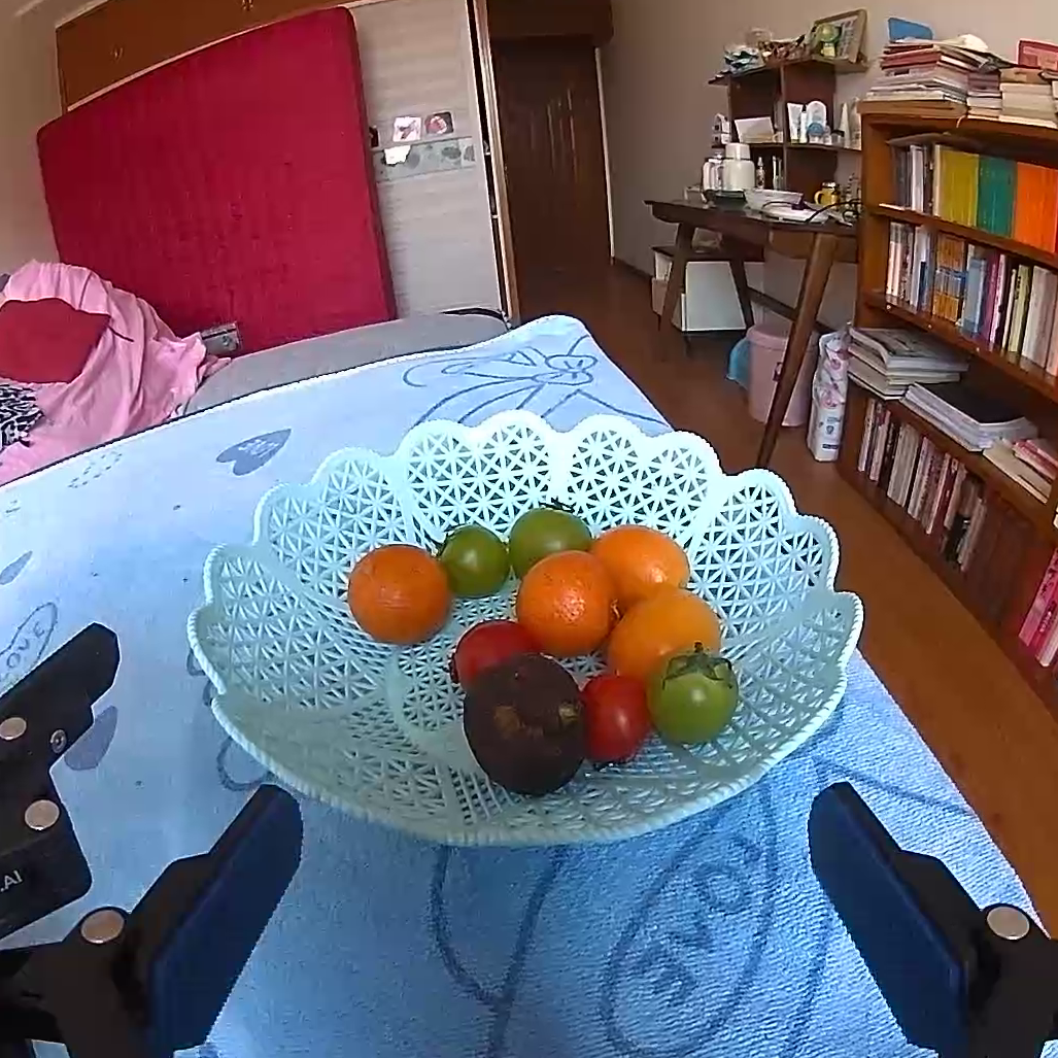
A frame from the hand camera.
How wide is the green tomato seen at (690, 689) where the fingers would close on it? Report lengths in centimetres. ~2.7 cm
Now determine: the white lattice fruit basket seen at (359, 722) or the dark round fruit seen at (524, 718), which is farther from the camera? The white lattice fruit basket
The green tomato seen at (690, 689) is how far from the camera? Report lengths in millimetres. ~175 mm
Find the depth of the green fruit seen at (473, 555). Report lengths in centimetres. ~25.2 cm
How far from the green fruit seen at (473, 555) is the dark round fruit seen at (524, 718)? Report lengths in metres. ~0.094 m
